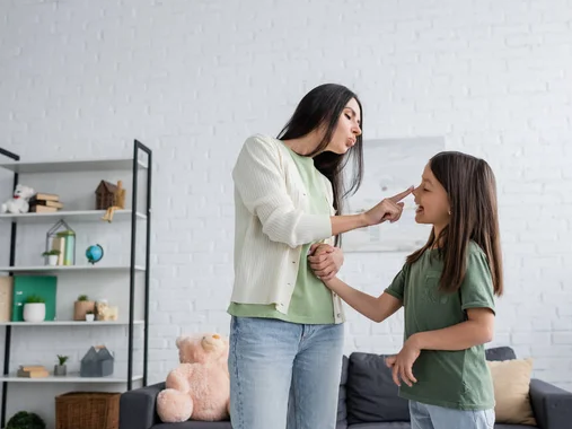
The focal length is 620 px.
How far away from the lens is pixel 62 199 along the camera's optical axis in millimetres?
4006

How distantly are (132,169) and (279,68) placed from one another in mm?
1115

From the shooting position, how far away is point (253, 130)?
3876 millimetres

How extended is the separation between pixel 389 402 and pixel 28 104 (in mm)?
2960

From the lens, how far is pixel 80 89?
4.10m

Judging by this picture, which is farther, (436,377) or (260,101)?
(260,101)

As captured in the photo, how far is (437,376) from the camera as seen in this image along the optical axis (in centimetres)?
142

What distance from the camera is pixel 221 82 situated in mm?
3956

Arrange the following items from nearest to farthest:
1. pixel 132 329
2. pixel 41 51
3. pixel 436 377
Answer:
pixel 436 377, pixel 132 329, pixel 41 51

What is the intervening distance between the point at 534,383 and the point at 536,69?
184 centimetres

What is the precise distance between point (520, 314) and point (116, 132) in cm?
270

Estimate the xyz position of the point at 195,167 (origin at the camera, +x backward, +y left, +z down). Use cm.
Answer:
(-390, 56, -29)

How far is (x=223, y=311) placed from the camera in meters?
3.76

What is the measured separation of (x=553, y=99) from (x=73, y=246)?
3.01m

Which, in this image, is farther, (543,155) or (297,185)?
(543,155)

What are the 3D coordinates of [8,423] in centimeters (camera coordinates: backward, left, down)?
(-367, 162, 122)

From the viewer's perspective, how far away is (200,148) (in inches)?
154

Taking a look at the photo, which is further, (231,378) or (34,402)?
(34,402)

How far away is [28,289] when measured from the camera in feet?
12.4

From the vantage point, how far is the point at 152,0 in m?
4.10

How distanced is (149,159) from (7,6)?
1530 mm

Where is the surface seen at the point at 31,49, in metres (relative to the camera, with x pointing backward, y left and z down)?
(-4.20, 1.70, -1.11)

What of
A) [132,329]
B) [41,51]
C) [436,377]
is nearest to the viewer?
[436,377]
